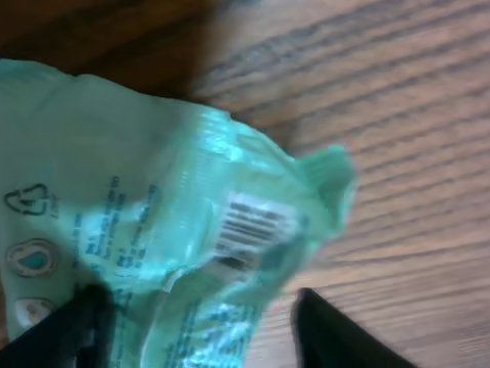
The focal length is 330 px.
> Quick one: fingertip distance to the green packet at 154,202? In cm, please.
I estimate 3.7 centimetres.
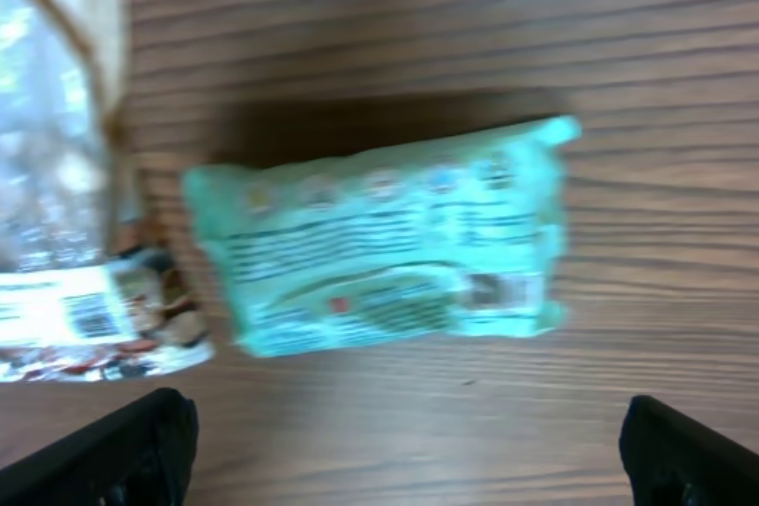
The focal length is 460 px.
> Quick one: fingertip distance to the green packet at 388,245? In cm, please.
I estimate 6.8 centimetres.
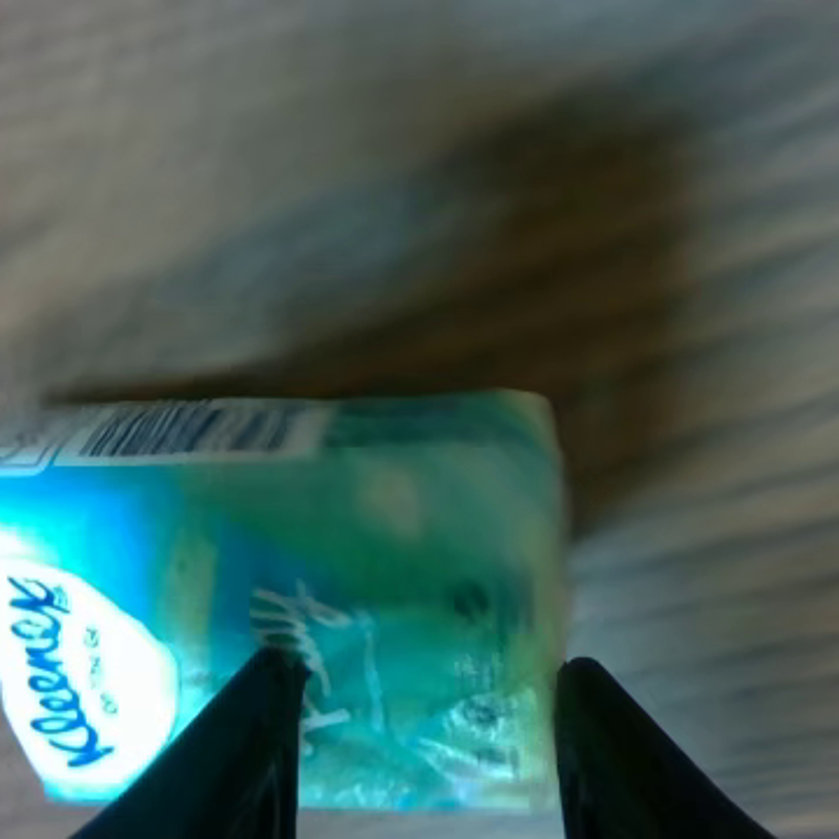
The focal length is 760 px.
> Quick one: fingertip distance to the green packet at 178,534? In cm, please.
I estimate 3.8 centimetres.
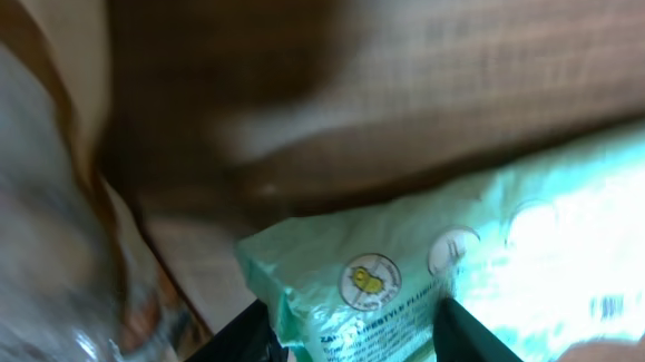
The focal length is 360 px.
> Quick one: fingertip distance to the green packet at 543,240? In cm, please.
I estimate 5.4 centimetres.
